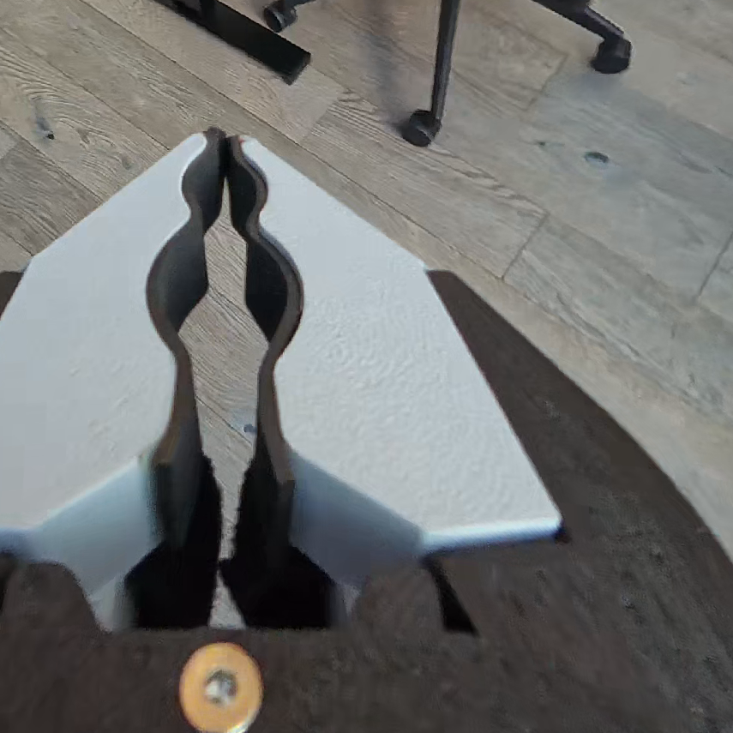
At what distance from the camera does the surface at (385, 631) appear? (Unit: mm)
Somewhere near 63mm.
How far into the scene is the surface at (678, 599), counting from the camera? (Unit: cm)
I'd say 7.1cm.
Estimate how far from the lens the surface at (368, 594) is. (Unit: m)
About 0.066m.
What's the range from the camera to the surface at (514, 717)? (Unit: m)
Around 0.058m.
